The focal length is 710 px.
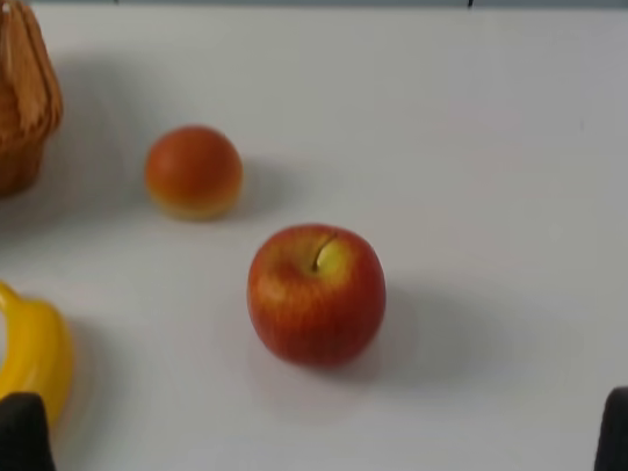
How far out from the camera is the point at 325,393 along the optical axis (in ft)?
1.322

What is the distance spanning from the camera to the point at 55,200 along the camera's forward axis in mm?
498

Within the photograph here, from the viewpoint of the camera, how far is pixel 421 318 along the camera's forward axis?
43.6cm

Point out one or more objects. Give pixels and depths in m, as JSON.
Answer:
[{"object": "red apple", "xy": [316, 296], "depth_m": 0.365}]

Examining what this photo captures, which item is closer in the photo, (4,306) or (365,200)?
(4,306)

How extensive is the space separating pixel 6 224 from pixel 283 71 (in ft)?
0.836

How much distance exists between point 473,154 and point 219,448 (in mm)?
284

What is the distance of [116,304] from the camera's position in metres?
0.440

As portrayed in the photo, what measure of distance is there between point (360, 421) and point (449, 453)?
0.050m

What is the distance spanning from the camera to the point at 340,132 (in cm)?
54.7

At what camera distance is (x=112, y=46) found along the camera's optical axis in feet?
2.045

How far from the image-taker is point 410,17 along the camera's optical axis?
658mm

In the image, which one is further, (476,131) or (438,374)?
(476,131)

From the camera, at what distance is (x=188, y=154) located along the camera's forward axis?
45.5 cm

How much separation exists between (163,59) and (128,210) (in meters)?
0.181

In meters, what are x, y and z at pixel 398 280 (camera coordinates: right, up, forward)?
(0.054, -0.029, 0.454)

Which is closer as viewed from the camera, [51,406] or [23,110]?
[51,406]

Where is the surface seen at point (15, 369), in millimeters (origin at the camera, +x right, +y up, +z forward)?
(-154, -69, 366)
